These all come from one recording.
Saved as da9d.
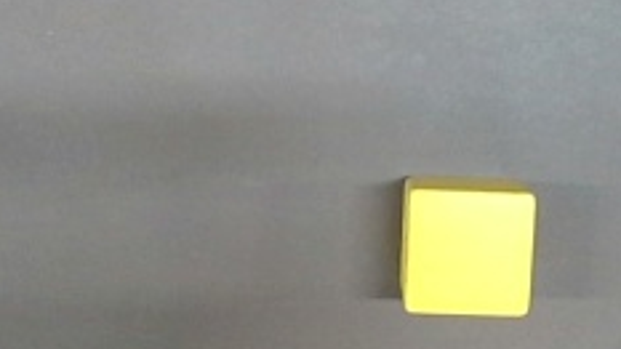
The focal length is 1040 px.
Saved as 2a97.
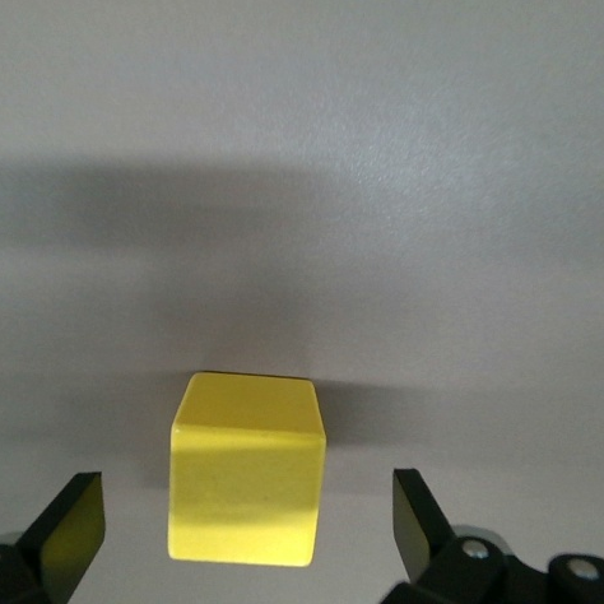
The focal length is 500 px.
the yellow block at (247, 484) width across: 5 centimetres
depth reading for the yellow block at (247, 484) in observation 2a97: 16 centimetres
